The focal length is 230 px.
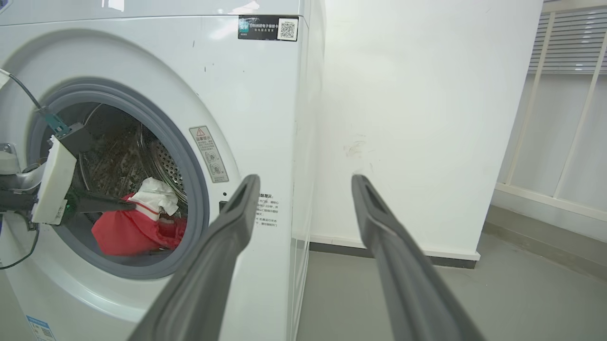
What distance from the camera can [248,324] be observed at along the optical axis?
1.251 ft

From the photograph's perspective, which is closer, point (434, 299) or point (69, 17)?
point (434, 299)

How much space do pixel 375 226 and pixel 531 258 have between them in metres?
1.445

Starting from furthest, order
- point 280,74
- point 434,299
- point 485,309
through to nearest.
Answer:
point 485,309 → point 280,74 → point 434,299

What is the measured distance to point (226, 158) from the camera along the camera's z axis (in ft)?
1.055

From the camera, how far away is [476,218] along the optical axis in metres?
0.910

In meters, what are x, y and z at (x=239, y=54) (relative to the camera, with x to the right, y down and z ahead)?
(-0.071, -0.130, 0.264)

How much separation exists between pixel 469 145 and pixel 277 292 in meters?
0.862

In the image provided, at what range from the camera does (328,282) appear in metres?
0.861

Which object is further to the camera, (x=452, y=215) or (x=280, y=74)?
(x=452, y=215)

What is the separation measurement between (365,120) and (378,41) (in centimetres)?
27.1

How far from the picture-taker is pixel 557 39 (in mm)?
1029

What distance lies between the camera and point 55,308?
453 millimetres

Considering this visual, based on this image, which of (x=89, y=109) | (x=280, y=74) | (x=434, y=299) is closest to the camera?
(x=434, y=299)

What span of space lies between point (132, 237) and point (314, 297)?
2.005 ft

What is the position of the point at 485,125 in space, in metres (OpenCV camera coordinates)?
(0.658, -0.155, 0.818)

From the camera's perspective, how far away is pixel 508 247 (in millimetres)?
1104

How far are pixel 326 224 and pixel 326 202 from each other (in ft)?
0.344

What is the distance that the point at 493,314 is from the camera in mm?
733

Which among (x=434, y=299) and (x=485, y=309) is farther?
(x=485, y=309)

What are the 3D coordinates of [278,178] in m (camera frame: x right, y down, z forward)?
(-0.030, 0.013, 0.299)

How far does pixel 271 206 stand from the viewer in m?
0.312

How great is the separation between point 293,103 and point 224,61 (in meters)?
0.094
